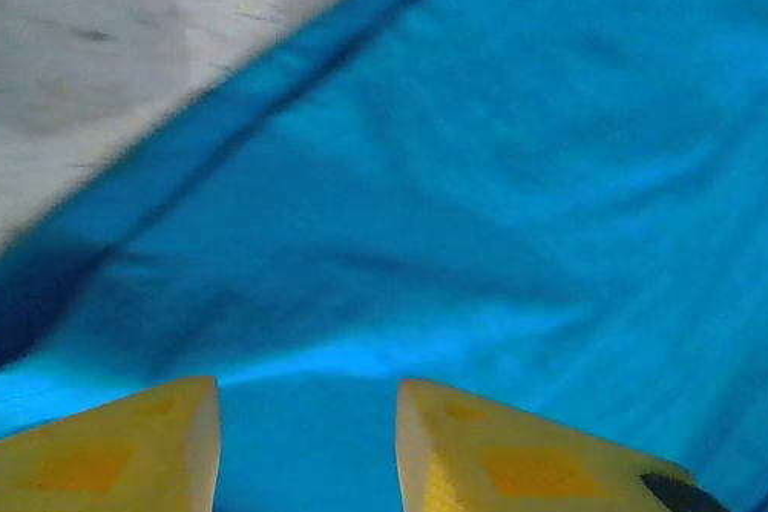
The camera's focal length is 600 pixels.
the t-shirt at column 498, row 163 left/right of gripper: Right
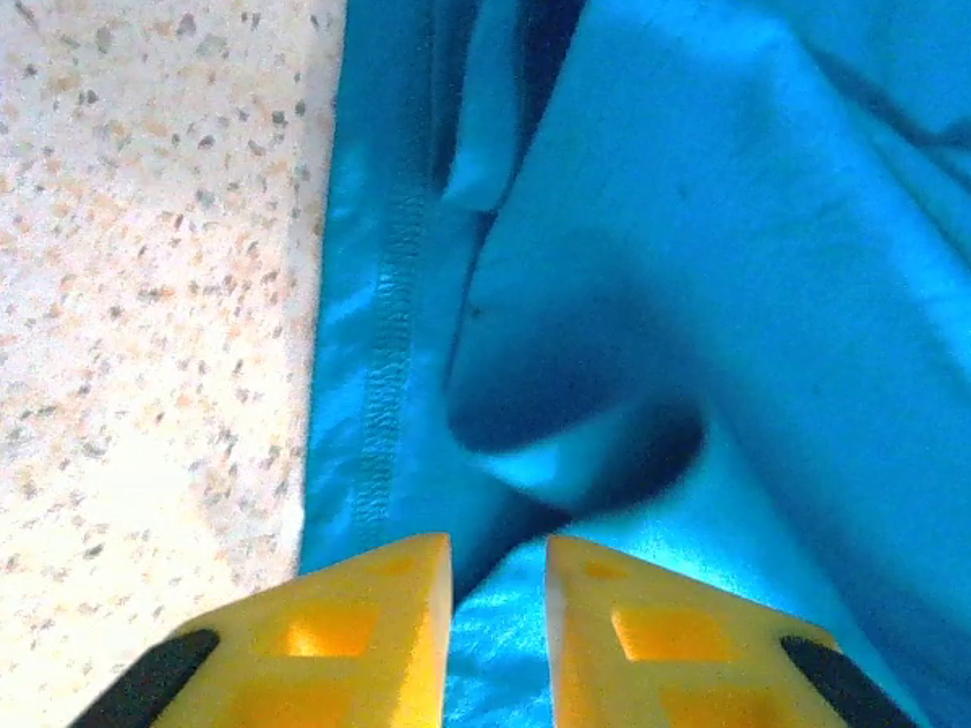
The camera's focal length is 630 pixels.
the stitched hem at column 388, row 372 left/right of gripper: Left
